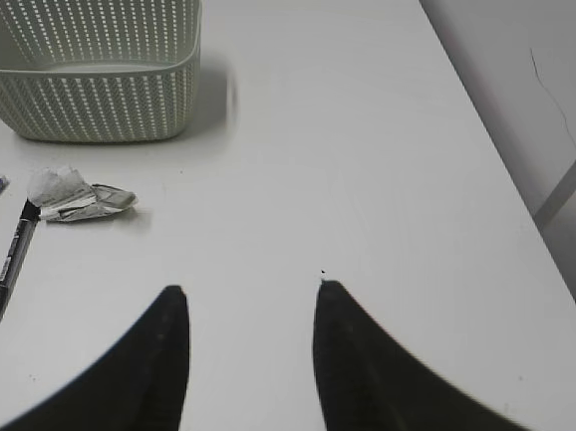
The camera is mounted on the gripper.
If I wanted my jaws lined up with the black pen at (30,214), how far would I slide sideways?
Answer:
left by 18.1 cm
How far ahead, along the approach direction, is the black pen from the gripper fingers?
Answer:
27.8 cm
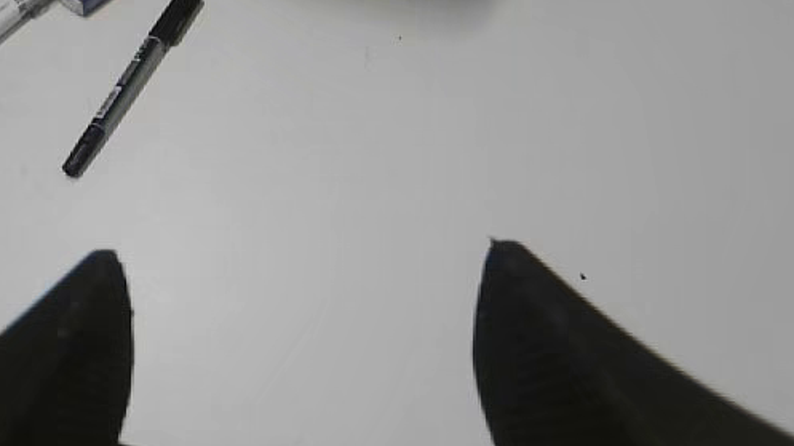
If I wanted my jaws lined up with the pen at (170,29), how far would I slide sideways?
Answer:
left by 6.9 cm
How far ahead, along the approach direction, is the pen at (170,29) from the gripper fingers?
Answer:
31.1 cm
